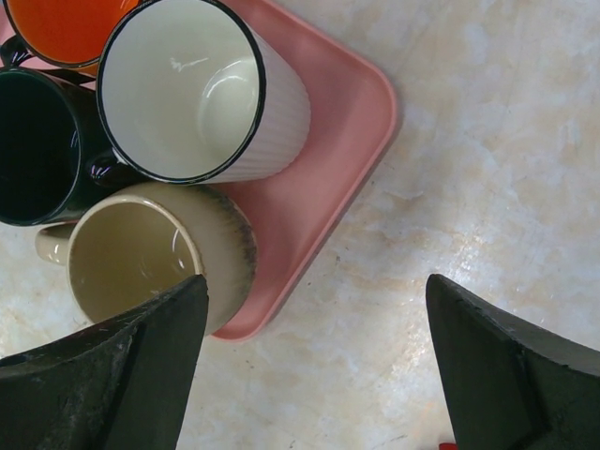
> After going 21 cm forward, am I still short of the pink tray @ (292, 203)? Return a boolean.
false
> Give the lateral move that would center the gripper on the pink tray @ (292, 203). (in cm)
Maybe 2.0 cm left.
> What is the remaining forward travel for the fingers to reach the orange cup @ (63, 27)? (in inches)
About 6.1 in along the axis.
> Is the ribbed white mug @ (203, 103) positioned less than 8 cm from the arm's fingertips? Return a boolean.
false
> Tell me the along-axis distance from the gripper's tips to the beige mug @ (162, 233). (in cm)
8.5 cm along the approach axis.
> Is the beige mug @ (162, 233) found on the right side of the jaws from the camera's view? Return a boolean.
false
